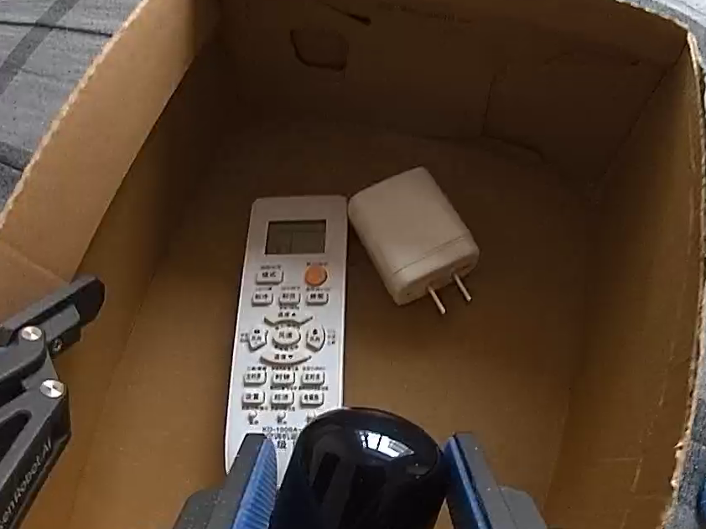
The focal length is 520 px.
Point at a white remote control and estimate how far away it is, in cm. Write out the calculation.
Location: (293, 282)
Opposite edges: (236, 332), (342, 342)
Size in pixels = √((342 − 236)² + (342 − 332)²) = 106 px
Actual size ≈ 4.6 cm
Distance = focal length × actual size / size in pixels = 520 × 4.6 / 106 = 22.6 cm
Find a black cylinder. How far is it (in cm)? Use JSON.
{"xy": [363, 487], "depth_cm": 9.7}
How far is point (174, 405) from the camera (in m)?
0.23
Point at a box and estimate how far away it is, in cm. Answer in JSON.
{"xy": [275, 63], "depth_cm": 24.4}
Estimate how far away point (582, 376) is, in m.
0.21
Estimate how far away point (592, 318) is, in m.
0.22
